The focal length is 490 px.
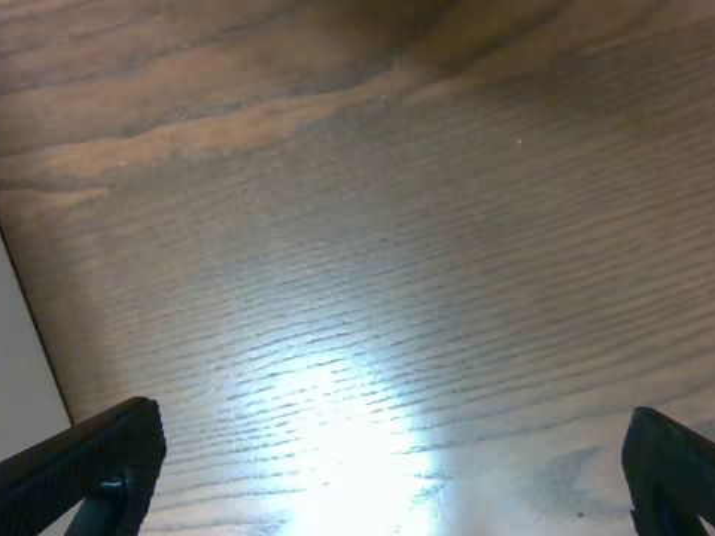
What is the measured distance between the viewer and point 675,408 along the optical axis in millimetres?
223

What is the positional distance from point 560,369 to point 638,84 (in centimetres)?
13.1

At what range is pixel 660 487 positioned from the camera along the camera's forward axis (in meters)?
0.079

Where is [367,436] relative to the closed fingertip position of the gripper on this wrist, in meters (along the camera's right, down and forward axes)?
(0.000, 0.049, 0.143)

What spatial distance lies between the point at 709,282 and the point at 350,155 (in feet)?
0.565

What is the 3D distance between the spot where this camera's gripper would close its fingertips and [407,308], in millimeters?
131

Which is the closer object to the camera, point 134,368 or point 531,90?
point 531,90

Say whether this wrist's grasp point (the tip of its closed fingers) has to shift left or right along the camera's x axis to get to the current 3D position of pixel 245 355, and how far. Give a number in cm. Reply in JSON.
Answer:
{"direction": "left", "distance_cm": 5.9}

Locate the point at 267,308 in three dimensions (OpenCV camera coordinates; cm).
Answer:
(-4.2, 1.9, 22.9)

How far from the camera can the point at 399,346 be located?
0.227 meters

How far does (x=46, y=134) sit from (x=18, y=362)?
0.102 m

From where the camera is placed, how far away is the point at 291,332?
230 mm

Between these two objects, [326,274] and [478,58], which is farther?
[326,274]

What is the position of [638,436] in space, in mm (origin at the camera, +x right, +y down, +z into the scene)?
(52, 31, 86)

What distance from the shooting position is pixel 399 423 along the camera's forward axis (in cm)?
23.5

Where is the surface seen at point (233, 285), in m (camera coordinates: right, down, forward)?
(-0.057, 0.008, 0.228)

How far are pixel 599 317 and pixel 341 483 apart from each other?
5.89 inches

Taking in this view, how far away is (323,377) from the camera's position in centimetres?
23.3

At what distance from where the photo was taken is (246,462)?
24.6 cm

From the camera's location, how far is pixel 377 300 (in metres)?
0.224

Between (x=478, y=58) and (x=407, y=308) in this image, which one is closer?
(x=478, y=58)

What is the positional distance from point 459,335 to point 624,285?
0.079 m

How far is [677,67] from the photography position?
0.632ft

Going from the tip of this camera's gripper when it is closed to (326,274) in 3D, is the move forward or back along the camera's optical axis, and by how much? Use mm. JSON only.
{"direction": "forward", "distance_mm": 129}

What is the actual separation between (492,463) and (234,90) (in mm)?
212
